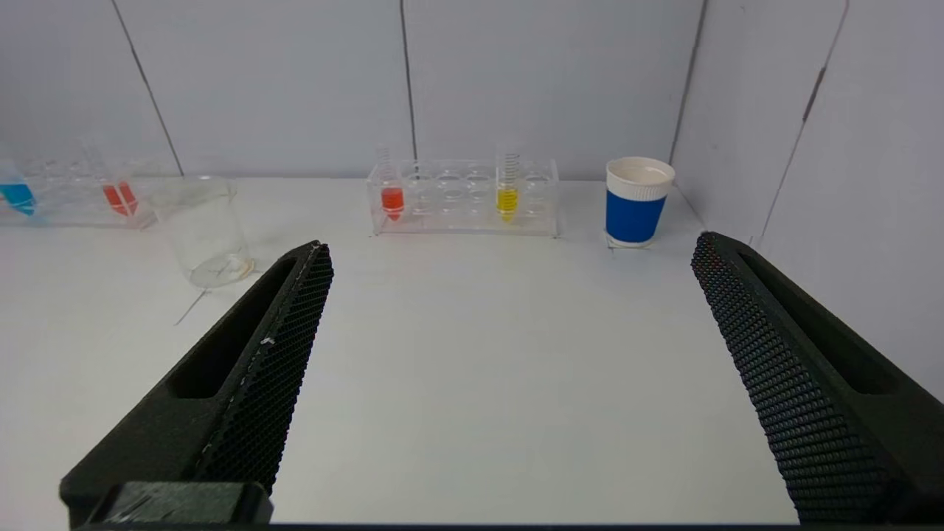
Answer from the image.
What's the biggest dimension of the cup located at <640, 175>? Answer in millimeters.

Around 109 mm.

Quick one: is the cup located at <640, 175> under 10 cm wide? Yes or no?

Yes.

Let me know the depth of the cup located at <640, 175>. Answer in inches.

Around 22.8 in.

